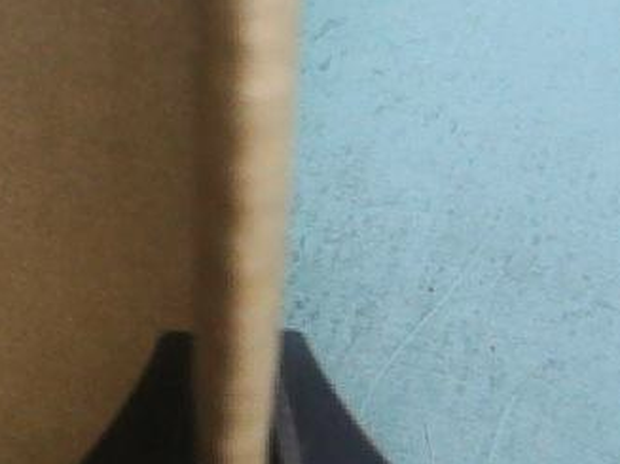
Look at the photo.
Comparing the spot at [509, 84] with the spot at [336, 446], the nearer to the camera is the spot at [336, 446].
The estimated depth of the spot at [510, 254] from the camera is 38.6 cm.
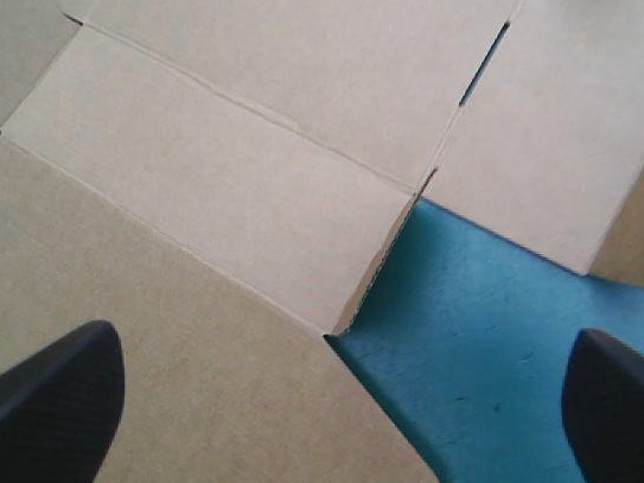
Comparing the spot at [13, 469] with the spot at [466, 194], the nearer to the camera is the spot at [13, 469].
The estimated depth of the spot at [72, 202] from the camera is 40.8 cm.
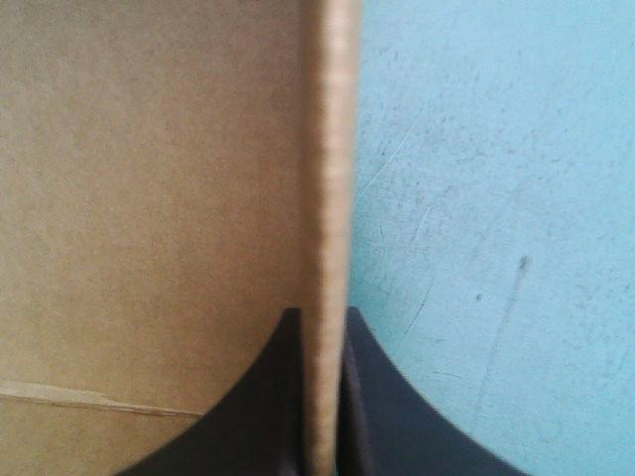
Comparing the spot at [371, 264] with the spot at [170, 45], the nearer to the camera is the spot at [170, 45].
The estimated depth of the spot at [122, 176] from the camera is 16.6 cm.
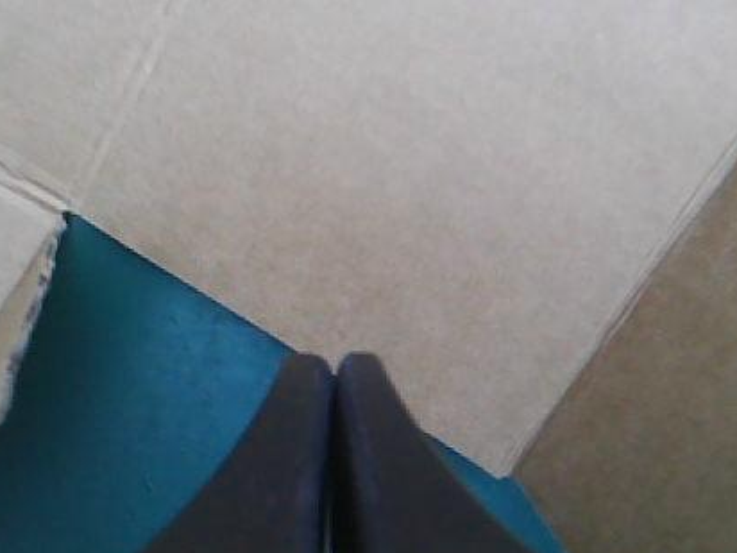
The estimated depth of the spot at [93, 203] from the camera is 17.5 cm.
